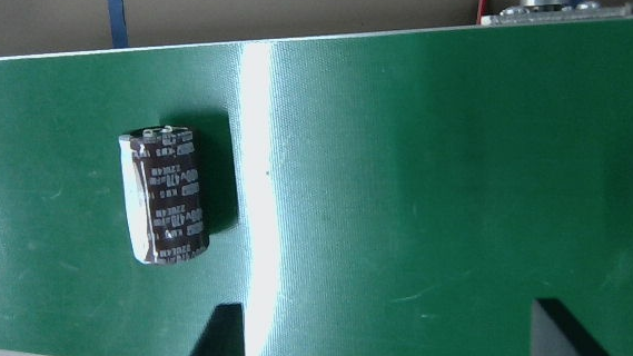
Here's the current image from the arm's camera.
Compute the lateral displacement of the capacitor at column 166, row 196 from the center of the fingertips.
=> 8.6 cm left or so.
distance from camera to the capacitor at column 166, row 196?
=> The capacitor at column 166, row 196 sits about 21.0 cm away.
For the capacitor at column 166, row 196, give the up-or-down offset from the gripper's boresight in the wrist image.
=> Move 2.5 cm up.
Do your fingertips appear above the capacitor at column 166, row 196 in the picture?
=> No.
